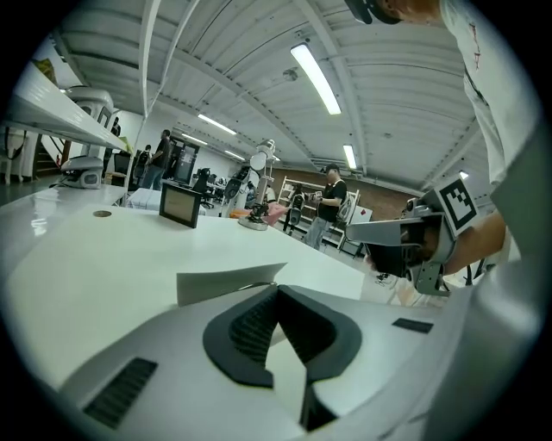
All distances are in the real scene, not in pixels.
What's the spatial distance between the spot at pixel (366,188) and the spot at pixel (295,144)?
Answer: The direct distance between the spot at pixel (366,188) and the spot at pixel (295,144) works out to 9.5 feet.
Which sits in front relative to the camera, the spot at pixel (366,188) or the spot at pixel (348,281)?
Answer: Of the spot at pixel (366,188) and the spot at pixel (348,281), the lower depth value goes to the spot at pixel (348,281).
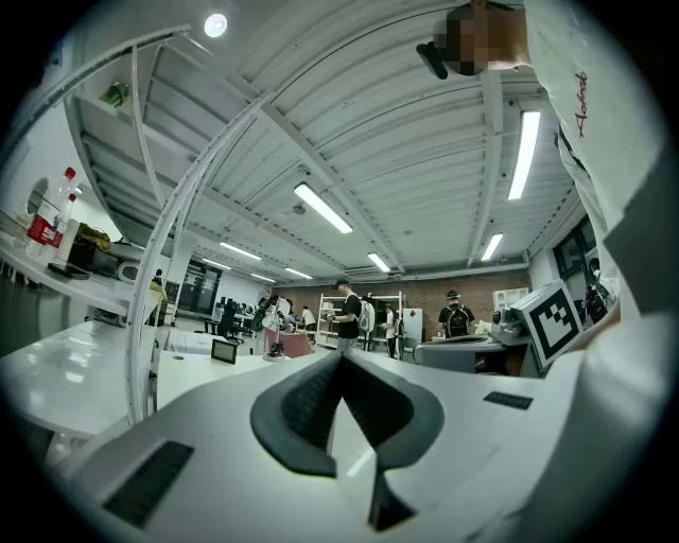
What's the spatial distance between the spot at pixel (253,214) and the spot at pixel (408,170)?
Answer: The direct distance between the spot at pixel (253,214) and the spot at pixel (408,170) works out to 9.4 feet.
Which sits in front relative to the camera, the spot at pixel (253,214) or the spot at pixel (408,170)?
Answer: Of the spot at pixel (253,214) and the spot at pixel (408,170), the lower depth value goes to the spot at pixel (408,170).
